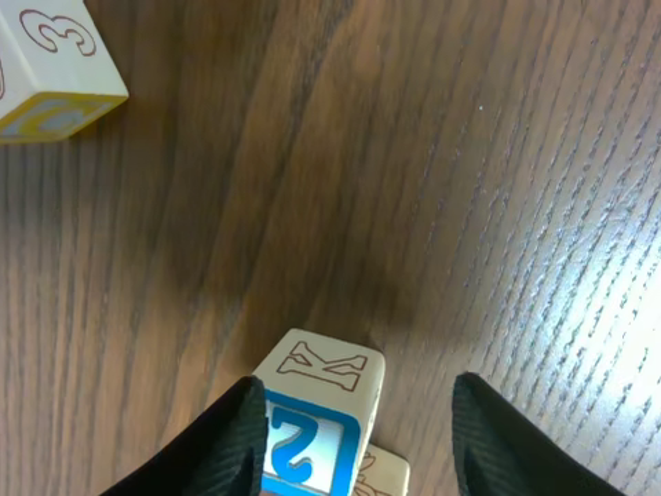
In the direction the fingers point, how far is the block @ <14, 57> ahead of the jaws in centimeters? -> 3.4
Along the tool's pointing axis, how far past the tip is the cube @ <383, 476> in centimeters? -> 1.8
Where do I need to move, side to side and up and down, to be pointing at the block @ <14, 57> in centimeters? -> left: 7.5, up: 6.8
Where do I need to move, side to side and up and down, to be pointing at the cube @ <383, 476> in centimeters? -> right: 0.9, down: 4.3
